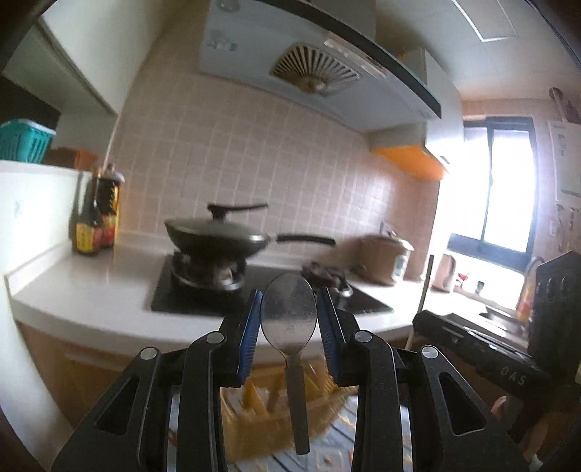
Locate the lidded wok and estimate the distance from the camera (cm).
(218, 236), 50 cm
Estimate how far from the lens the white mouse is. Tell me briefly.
I'd need a view that shows the white mouse, and this one doesn't.
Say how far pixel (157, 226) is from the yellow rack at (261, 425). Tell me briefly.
Between pixel (157, 226) and the yellow rack at (261, 425), the distance is 83 cm.
